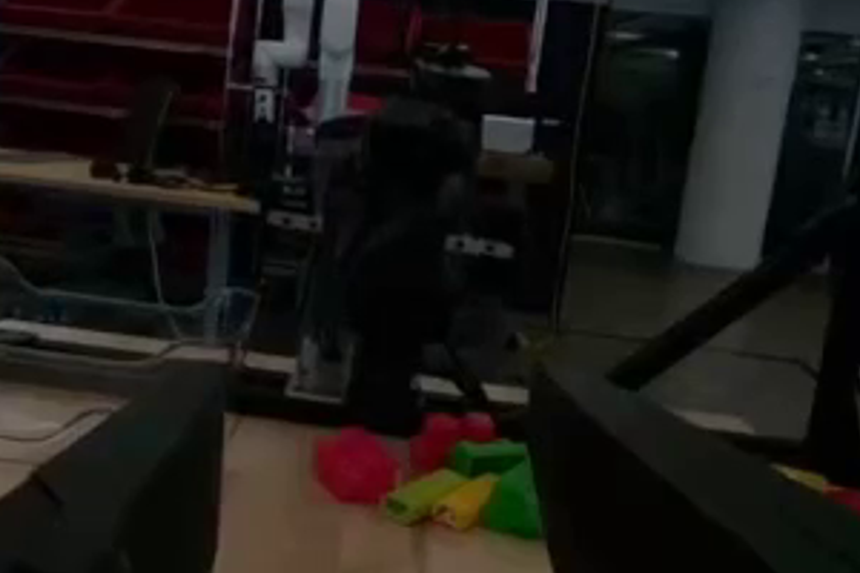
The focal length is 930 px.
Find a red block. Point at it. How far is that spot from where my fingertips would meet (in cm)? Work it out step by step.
Where the fingertips would meet: at (388, 411), depth ≈ 11.0 cm
Red block: at (356, 468), depth ≈ 63.3 cm
Forward = object depth − fingertip depth = 63.3 − 11.0 = 52.3 cm
Right of the fingertips ≈ 2.7 cm
Down from the fingertips ≈ 13.0 cm
Straight-line distance = √(forward² + right² + down²) = √(52.3² + 2.7² + 13.0²) = 54.0 cm
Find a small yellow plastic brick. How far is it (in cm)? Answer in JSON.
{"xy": [457, 511], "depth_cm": 61.3}
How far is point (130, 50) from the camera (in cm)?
347.7
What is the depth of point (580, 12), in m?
4.390
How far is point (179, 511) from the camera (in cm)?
8.1
